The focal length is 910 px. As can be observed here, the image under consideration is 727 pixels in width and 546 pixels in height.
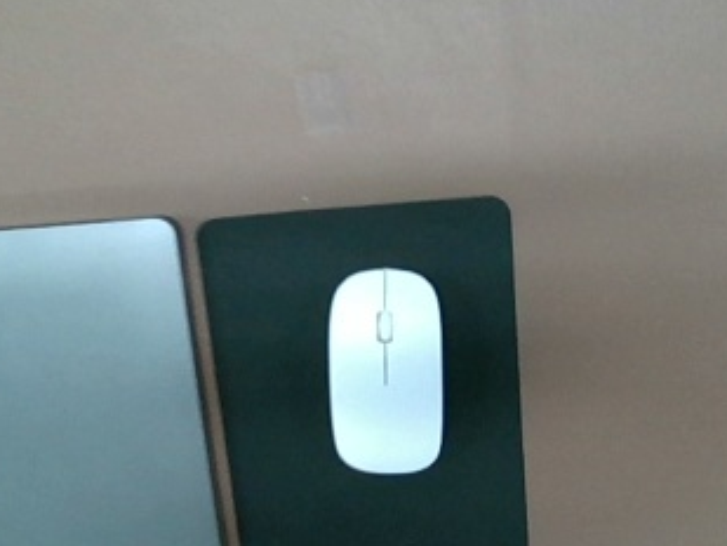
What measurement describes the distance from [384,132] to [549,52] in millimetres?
88

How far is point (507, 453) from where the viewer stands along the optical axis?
1.610 feet

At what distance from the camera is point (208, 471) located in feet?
1.629

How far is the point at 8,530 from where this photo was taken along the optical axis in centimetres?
51.4

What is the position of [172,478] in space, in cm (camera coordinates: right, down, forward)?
(-10.5, 11.3, 49.8)

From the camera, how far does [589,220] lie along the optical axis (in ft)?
1.504

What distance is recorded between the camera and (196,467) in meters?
0.495

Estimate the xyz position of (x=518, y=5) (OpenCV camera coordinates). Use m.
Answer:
(0.073, -0.127, 0.436)

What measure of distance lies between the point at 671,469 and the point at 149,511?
287 millimetres

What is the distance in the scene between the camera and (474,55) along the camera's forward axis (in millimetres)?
443

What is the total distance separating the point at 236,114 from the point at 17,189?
0.405 feet

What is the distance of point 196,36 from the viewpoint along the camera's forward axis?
0.449 m

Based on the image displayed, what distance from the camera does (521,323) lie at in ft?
1.556

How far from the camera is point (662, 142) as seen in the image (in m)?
0.447

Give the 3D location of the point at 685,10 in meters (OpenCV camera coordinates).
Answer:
(0.151, -0.123, 0.431)

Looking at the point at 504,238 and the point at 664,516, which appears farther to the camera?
the point at 664,516

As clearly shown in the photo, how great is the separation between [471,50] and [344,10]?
0.064m

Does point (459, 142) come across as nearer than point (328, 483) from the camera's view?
Yes

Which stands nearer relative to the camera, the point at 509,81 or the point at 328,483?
the point at 509,81

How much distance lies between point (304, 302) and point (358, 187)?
0.067 m

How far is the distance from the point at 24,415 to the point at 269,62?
23.3cm
